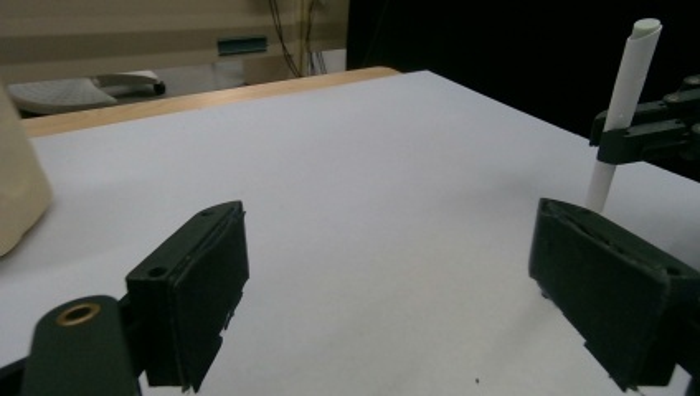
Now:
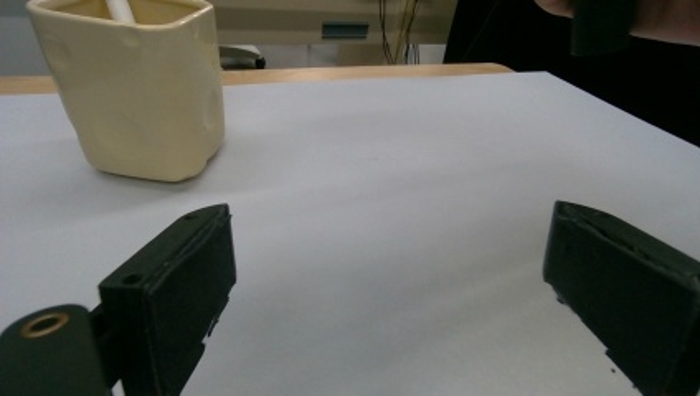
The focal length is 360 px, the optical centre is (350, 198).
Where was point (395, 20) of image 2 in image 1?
[292, 30]
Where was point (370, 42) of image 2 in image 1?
[272, 54]
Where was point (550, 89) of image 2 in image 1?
[431, 88]
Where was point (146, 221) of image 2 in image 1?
out of view
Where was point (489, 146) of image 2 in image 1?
[368, 156]
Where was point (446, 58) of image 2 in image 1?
[348, 64]
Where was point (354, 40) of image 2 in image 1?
[255, 54]
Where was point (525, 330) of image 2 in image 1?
[395, 358]
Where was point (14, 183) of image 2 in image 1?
out of view
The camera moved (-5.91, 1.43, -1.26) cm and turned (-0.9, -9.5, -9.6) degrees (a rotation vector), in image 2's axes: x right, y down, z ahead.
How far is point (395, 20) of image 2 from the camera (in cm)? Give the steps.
In image 1: (292, 30)
Lens distortion: small
Without the rotation = (292, 30) rotated by (0.9, 9.5, 9.6) degrees = (381, 22)
Shift in x = 381 − 395 = -14 px
Pixels from centre = 381 − 350 = 31 px
Depth = (focal length × move right − pixels from centre × move ahead) / shift = (360 × (-5.91) − 31 × (-1.26)) / (-14) = (-2127.6 − (-39.06)) / (-14) = -2088.54 / (-14) = 149.2 cm
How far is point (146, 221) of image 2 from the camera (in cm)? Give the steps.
In image 1: out of view, so can't triangulate
Depth by eye ≈ 23.2 cm
